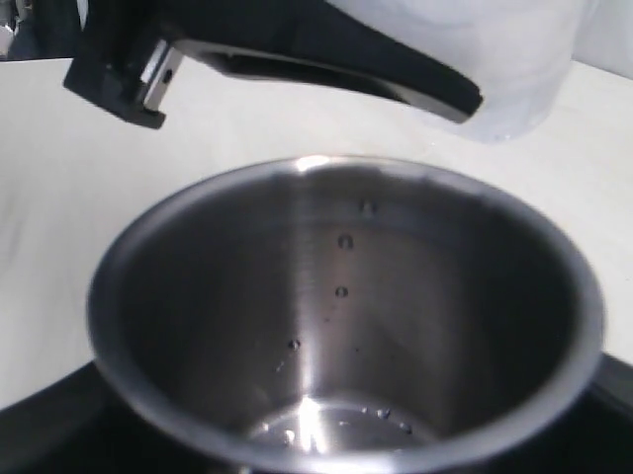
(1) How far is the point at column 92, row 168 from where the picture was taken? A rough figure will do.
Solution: Relative to the camera, the point at column 92, row 168 sits at a depth of 29 centimetres.
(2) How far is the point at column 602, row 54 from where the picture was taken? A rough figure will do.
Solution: Relative to the camera, the point at column 602, row 54 sits at a depth of 51 centimetres.
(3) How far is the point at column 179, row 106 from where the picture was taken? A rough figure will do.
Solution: Relative to the camera, the point at column 179, row 106 sits at a depth of 38 centimetres.
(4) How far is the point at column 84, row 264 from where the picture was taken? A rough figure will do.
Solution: Relative to the camera, the point at column 84, row 264 sits at a depth of 21 centimetres.
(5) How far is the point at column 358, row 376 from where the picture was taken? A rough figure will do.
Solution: Relative to the camera, the point at column 358, row 376 sits at a depth of 11 centimetres.
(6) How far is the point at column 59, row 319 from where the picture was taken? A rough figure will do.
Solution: Relative to the camera, the point at column 59, row 319 sits at a depth of 18 centimetres.
